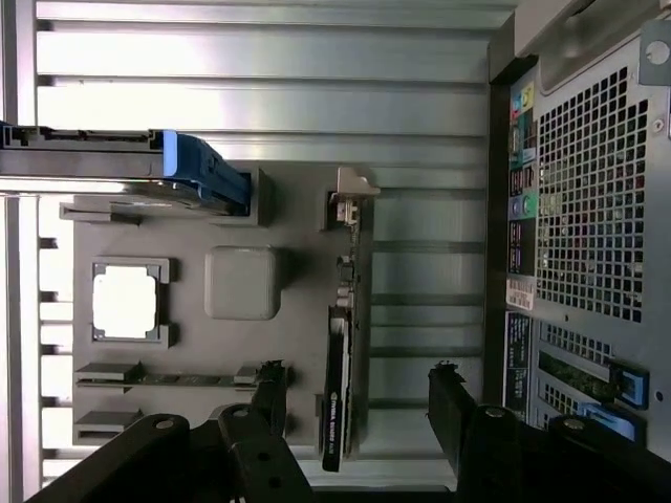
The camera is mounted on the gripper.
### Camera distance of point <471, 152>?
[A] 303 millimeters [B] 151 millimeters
A

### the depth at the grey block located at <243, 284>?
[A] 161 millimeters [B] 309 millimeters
A

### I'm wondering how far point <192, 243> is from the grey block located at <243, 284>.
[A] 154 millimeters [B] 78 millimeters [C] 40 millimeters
A

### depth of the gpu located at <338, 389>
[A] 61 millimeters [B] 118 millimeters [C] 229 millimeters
C

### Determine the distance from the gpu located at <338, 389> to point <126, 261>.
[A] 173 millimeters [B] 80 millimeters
A

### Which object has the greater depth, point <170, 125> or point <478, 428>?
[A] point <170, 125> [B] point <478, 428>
A

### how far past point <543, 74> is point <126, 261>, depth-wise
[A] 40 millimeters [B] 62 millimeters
A

